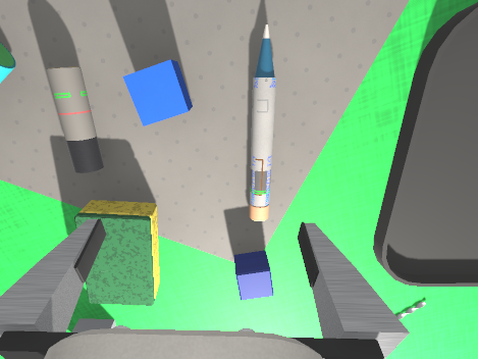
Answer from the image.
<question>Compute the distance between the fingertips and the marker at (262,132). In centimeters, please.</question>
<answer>The gap is 9.6 centimetres.</answer>
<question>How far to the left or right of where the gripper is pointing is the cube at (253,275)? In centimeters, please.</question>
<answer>That's 3.6 centimetres right.</answer>
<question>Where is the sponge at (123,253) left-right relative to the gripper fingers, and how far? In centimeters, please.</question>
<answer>6.7 centimetres left, approximately.</answer>
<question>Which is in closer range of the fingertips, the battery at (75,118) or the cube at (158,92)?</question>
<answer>The cube sits closer.</answer>
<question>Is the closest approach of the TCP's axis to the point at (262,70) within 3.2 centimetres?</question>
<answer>no</answer>
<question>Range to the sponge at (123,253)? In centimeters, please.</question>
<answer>The sponge at (123,253) sits about 22.0 centimetres away.</answer>
